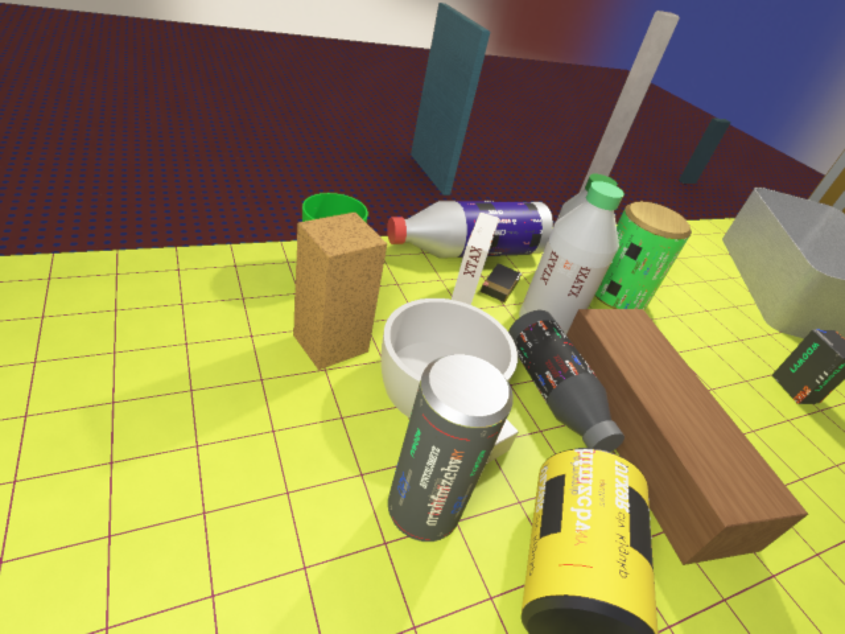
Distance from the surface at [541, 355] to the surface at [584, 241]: 4in
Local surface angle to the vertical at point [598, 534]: 77°
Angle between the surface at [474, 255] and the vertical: 1°
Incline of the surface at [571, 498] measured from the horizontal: 40°
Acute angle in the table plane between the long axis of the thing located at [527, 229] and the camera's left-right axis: 19°
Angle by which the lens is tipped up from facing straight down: 51°
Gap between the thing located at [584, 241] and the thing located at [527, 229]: 3in
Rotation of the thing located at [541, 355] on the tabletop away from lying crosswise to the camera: 72°
